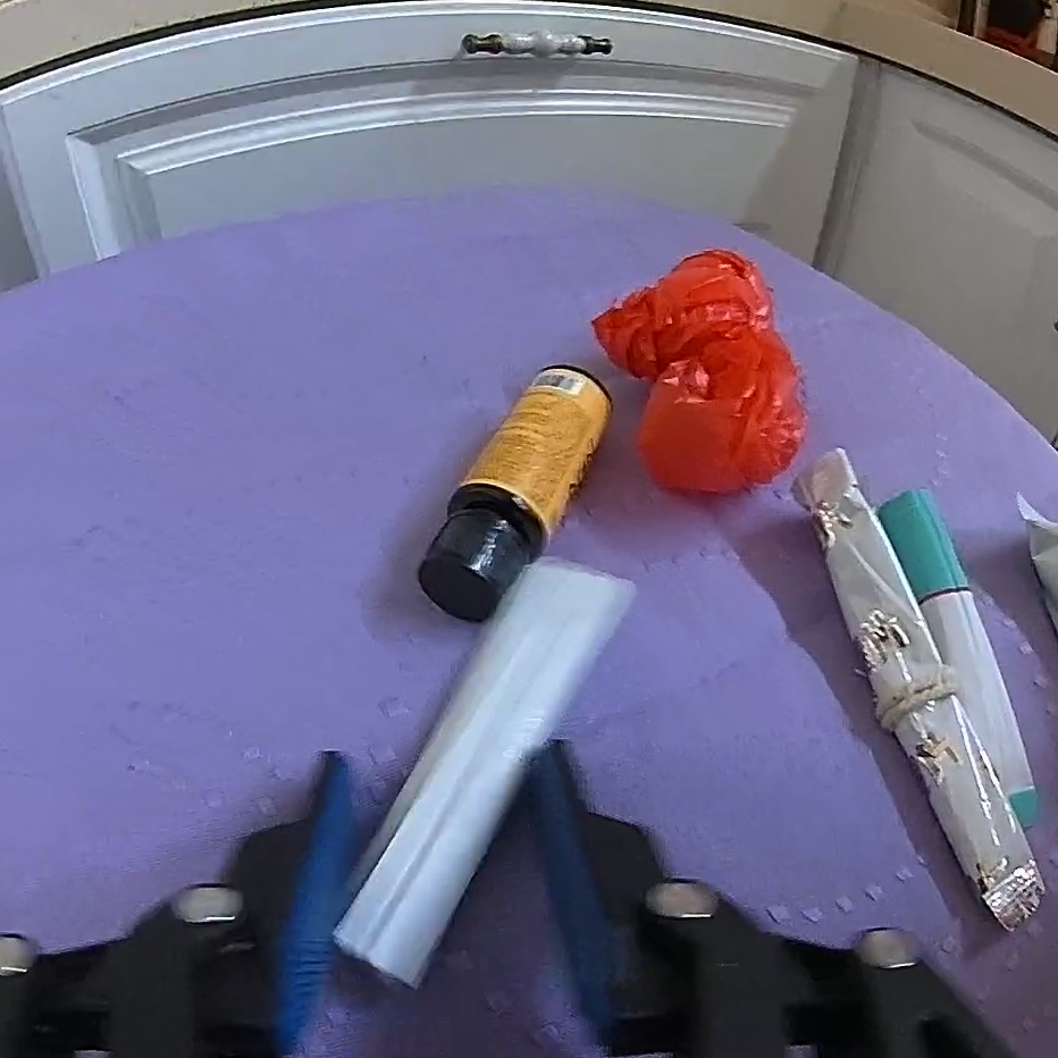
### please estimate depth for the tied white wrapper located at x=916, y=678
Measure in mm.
The tied white wrapper located at x=916, y=678 sits about 118 millimetres away.

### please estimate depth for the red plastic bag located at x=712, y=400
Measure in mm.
The red plastic bag located at x=712, y=400 sits about 147 millimetres away.

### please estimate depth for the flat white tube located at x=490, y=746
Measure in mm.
The flat white tube located at x=490, y=746 sits about 118 millimetres away.

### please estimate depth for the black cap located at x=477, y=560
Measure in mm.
The black cap located at x=477, y=560 sits about 138 millimetres away.

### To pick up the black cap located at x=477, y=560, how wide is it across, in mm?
roughly 18 millimetres

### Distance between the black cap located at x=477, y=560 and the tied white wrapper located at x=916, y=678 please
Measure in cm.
Around 9.6 centimetres, point to point.

